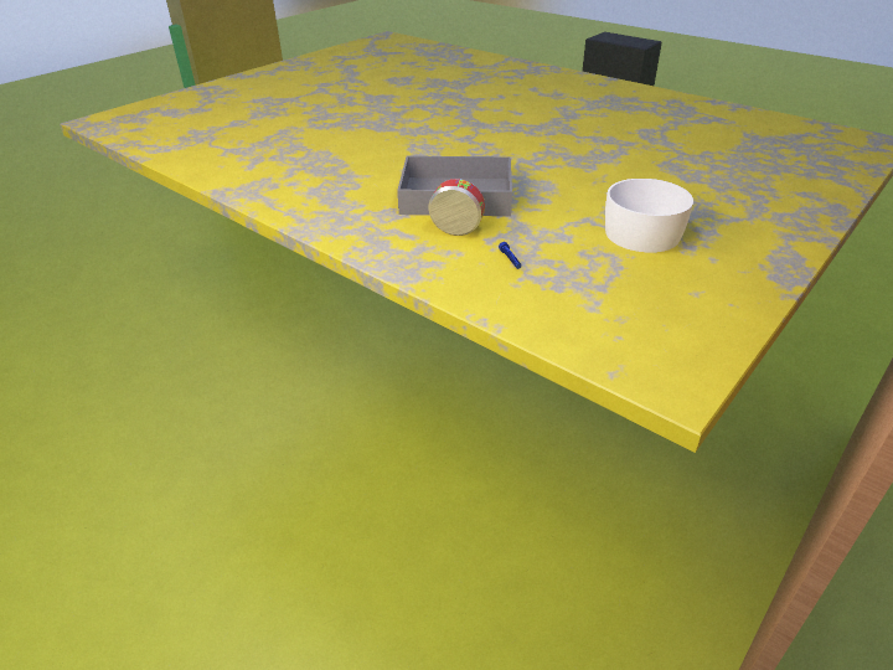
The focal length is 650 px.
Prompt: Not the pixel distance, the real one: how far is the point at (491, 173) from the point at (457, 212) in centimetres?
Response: roughly 22cm

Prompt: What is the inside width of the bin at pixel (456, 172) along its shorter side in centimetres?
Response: roughly 13cm

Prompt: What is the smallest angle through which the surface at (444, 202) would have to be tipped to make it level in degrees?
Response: roughly 90°

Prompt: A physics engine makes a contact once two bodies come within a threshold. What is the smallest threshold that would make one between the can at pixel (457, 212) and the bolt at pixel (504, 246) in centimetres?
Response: roughly 5cm

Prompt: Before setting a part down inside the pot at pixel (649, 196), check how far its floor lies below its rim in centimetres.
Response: roughly 6cm

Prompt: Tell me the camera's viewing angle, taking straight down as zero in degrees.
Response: roughly 52°

